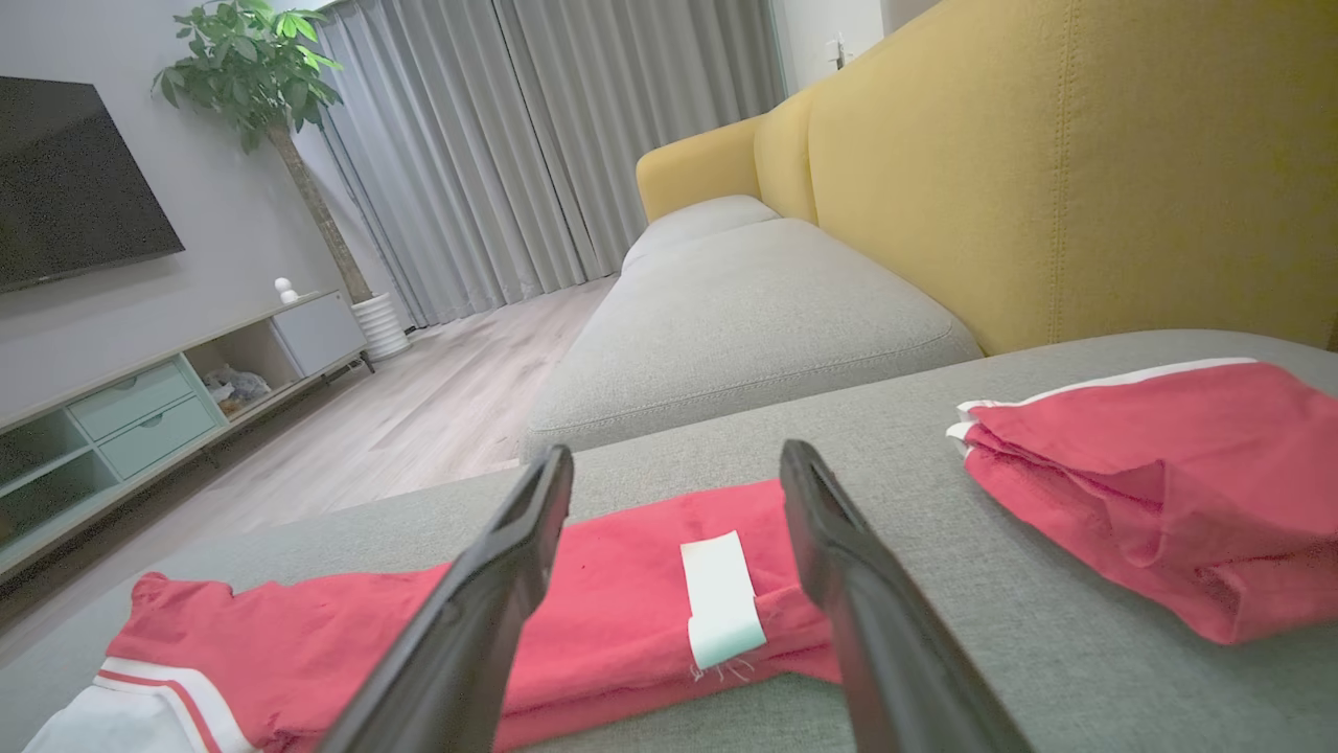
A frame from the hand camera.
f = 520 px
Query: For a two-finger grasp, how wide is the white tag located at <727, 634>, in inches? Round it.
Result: 1 inch.
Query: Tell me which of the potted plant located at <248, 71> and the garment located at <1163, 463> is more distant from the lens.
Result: The potted plant.
